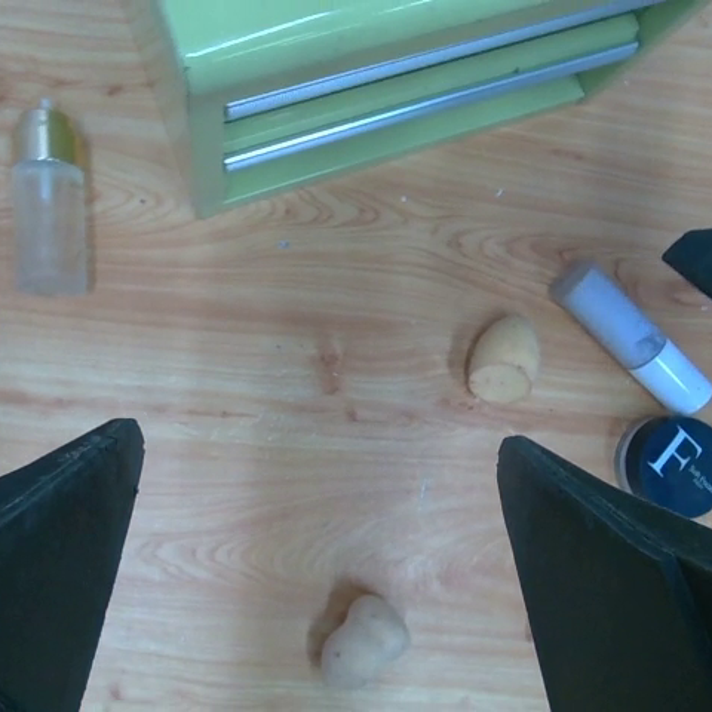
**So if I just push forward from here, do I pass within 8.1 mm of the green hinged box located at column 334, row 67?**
Nope

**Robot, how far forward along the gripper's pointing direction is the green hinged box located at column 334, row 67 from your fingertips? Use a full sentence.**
For the fingertips to be even with the green hinged box located at column 334, row 67, the arm must advance 14.9 cm.

